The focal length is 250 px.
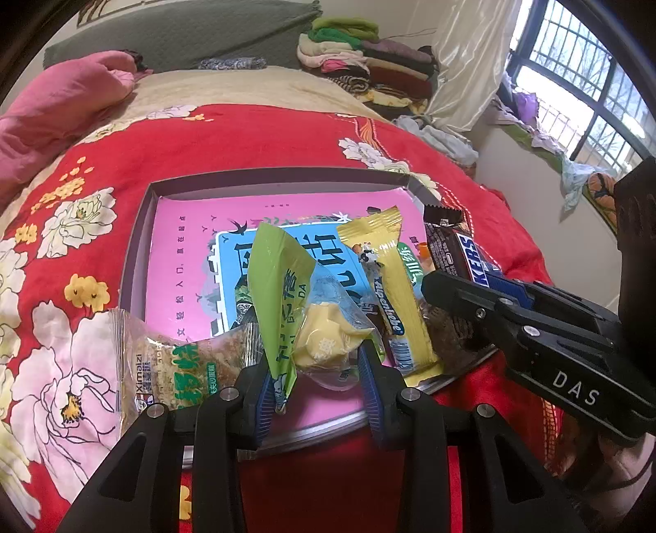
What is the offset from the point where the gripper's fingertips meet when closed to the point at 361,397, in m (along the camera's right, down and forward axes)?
(0.024, 0.038, 0.014)

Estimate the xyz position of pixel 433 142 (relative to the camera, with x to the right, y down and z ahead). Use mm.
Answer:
(612, -772, 1160)

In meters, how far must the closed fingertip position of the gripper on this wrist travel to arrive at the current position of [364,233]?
0.069

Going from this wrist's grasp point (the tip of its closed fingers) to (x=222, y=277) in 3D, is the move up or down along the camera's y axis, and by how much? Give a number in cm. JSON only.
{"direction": "up", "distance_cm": 3.7}

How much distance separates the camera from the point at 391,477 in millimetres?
112

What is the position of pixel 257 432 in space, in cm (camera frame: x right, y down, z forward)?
(-2.0, 4.7, 6.7)

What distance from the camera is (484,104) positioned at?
993mm

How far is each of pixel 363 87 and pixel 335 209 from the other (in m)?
1.453

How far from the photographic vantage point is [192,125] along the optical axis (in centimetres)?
33.2

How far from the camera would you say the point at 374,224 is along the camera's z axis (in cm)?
14.5

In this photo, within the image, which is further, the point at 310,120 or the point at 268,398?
the point at 310,120

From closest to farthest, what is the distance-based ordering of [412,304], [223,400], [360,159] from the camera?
[223,400] → [412,304] → [360,159]

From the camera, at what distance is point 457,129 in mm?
1138

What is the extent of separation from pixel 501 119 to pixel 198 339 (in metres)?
1.919

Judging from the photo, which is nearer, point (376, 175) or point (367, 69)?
point (376, 175)

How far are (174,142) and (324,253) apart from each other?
296 millimetres

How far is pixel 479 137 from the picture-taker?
129.1 centimetres

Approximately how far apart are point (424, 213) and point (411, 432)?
109 mm

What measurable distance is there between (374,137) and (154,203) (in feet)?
1.469

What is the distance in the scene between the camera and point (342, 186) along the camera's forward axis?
0.885 ft

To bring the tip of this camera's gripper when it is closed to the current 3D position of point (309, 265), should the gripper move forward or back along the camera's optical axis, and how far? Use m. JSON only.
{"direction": "back", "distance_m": 0.022}

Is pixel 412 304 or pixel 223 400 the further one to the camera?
pixel 412 304

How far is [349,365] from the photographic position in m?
0.109

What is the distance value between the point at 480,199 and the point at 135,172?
51.3 cm

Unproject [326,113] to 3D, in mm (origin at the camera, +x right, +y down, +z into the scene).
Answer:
(9, -397, 505)

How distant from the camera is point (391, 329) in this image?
5.58 inches

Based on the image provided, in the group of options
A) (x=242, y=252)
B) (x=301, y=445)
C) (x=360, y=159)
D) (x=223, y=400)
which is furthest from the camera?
(x=360, y=159)
